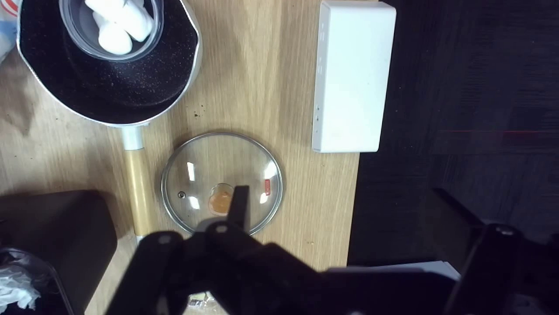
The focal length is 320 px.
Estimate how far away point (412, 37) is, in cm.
123.7
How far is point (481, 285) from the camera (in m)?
0.080
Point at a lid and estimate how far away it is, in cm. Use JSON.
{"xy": [222, 161], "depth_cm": 44.9}
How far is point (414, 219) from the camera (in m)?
1.528
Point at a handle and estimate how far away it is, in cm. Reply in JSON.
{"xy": [142, 200], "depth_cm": 39.2}
